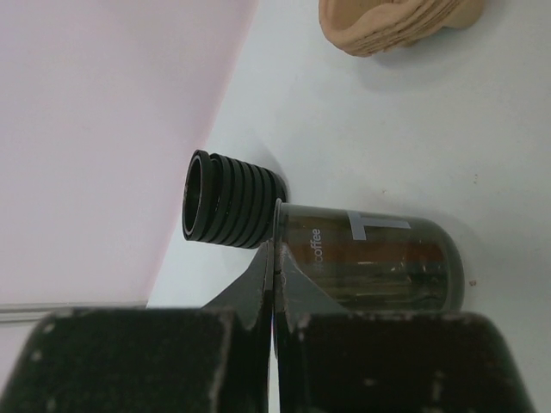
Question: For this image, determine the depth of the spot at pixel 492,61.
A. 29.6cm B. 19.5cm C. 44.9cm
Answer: B. 19.5cm

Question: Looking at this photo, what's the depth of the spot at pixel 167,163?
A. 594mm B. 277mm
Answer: A. 594mm

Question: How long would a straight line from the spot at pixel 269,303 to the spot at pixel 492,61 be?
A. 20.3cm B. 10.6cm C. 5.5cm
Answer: A. 20.3cm

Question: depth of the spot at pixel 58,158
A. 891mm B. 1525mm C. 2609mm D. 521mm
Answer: D. 521mm

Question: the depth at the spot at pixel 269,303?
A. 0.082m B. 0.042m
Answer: A. 0.082m

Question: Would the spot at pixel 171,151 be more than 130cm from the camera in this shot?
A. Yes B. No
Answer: B. No

